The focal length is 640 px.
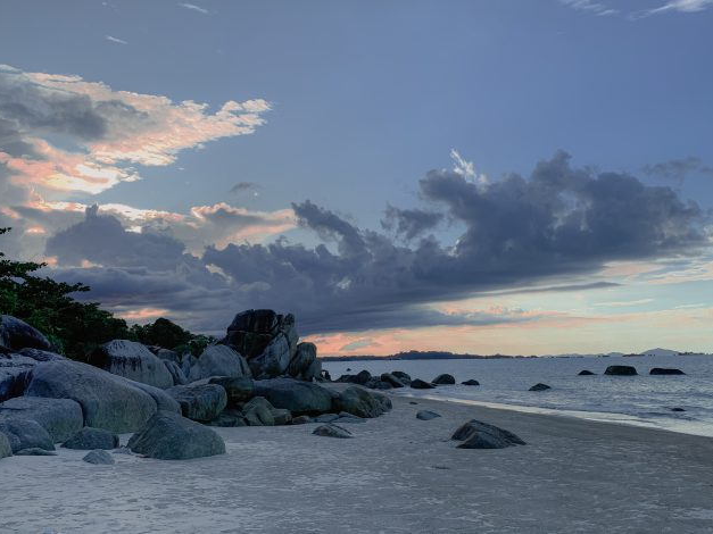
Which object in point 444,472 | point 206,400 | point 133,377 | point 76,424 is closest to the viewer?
point 444,472

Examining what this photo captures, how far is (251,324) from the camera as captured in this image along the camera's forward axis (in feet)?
158

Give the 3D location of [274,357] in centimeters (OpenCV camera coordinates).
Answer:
(-586, 650, 4621)

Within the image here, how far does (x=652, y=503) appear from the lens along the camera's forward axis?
31.8 ft

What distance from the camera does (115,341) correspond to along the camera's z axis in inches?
1025

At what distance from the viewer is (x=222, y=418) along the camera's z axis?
21287mm

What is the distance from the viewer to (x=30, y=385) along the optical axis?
16.8 metres

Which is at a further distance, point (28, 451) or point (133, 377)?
point (133, 377)

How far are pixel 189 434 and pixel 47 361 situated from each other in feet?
21.4

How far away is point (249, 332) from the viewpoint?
156ft

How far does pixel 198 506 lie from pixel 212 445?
5.10 m

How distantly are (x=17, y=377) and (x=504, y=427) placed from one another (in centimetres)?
1493

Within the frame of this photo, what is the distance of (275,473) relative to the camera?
12007 millimetres

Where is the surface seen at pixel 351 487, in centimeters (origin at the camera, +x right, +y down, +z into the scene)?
(-7, 367, 1061)

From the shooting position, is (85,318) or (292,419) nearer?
(292,419)

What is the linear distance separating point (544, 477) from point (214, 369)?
25679 mm

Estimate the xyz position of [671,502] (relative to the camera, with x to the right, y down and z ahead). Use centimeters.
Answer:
(493, 370, 983)

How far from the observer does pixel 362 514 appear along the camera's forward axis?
8745 millimetres

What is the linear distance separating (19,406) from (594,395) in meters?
42.6

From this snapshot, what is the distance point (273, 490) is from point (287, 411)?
1245cm

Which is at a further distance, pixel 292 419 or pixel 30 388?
pixel 292 419

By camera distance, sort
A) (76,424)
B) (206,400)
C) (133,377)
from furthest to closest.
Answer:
(133,377) > (206,400) > (76,424)

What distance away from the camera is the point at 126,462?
1267 cm
